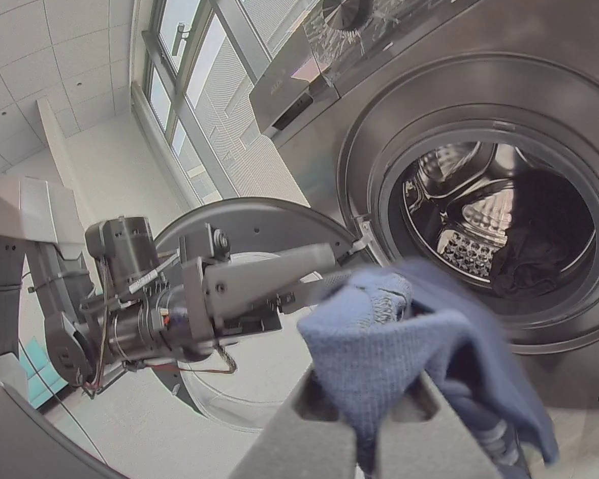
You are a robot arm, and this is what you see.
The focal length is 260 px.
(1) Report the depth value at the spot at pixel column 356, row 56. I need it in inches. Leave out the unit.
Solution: 9.5
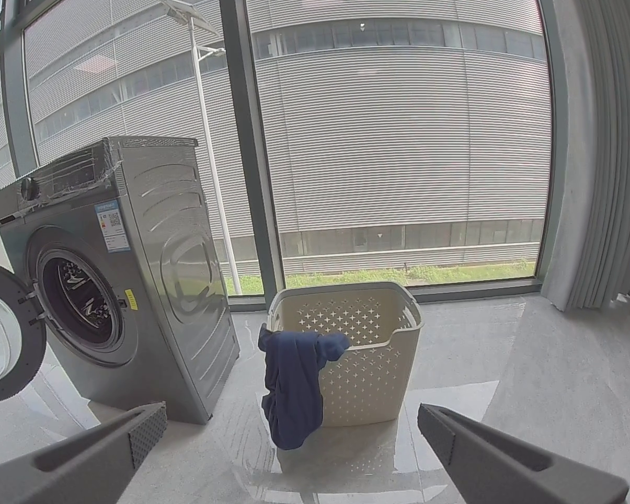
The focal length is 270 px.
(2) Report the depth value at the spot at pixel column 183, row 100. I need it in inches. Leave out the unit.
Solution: 41.6
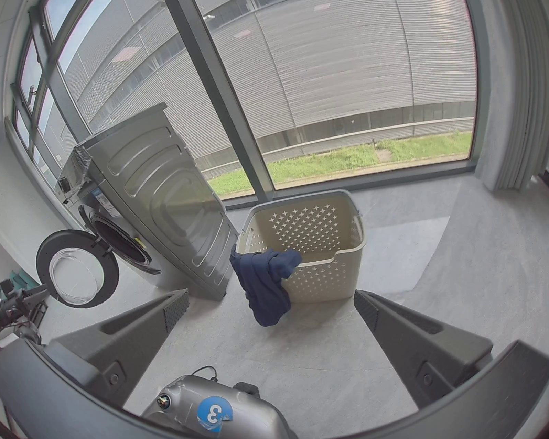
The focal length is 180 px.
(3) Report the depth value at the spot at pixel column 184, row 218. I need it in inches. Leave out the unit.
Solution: 25.0
